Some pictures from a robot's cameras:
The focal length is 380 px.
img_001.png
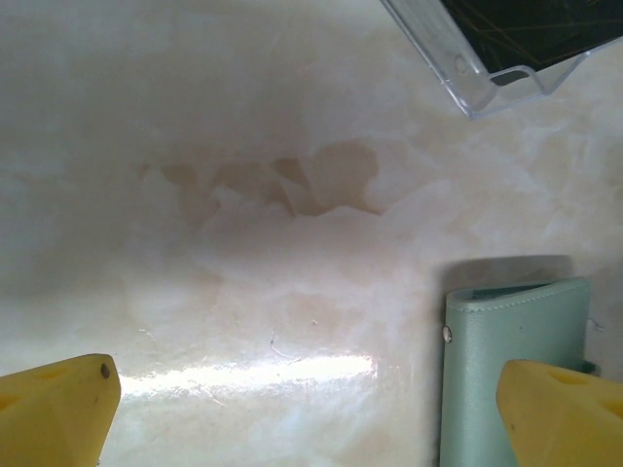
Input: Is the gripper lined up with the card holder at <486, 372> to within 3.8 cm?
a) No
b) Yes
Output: a
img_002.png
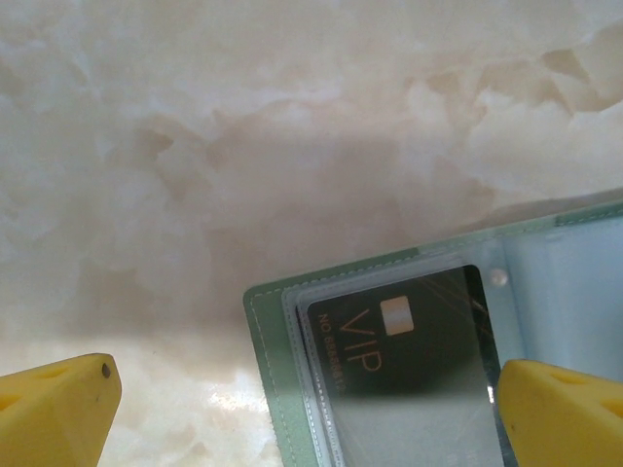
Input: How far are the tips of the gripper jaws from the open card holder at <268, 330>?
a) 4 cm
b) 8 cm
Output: a
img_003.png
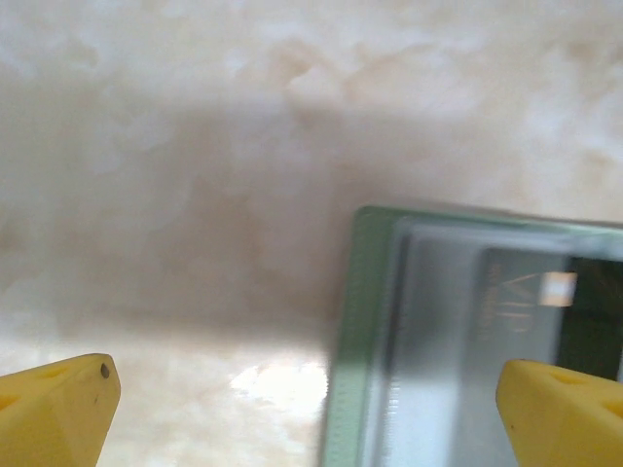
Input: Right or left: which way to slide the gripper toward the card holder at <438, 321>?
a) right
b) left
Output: a
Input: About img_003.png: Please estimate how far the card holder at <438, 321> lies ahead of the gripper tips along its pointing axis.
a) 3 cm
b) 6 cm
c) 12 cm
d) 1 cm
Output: a
